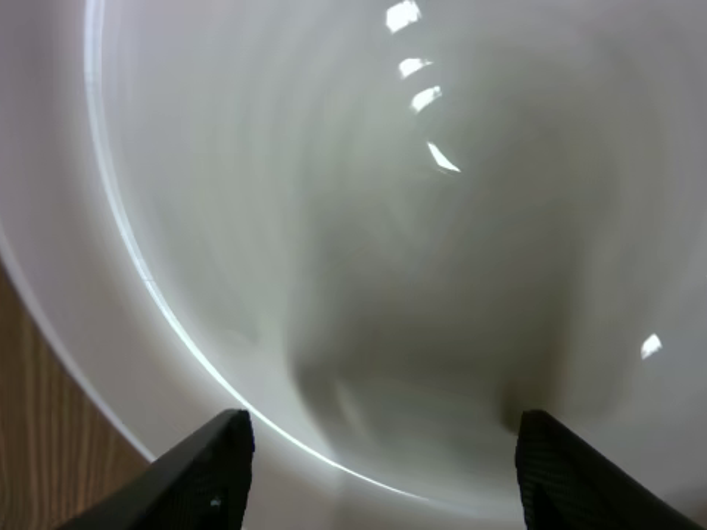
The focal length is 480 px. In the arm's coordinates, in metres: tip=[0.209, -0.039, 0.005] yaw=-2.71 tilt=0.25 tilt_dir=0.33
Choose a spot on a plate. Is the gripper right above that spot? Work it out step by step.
Plate: at (501, 221)
Where the gripper would land: (396, 384)
Offset right in the image ≈ 0.020 m
Offset up in the image ≈ 0.040 m
Image right, in the arm's axes = (cos(yaw), sin(yaw)) = (cos(-2.71), sin(-2.71)) = (-0.908, -0.418)
Image up, in the arm's axes = (-sin(yaw), cos(yaw)) = (0.418, -0.908)
Move = offset right × image right + offset up × image up = 0.020 × (-0.908, -0.418) + 0.040 × (0.418, -0.908) = (-0.001, -0.045) m
Goal = tip + move = (0.209, -0.039) + (-0.001, -0.045) = (0.208, -0.084) m
Distance to move = √((-0.001)² + (-0.045)²) = 0.045 m
Lined up (within 0.02 m)? 0.045 ≥ 0.02, so no
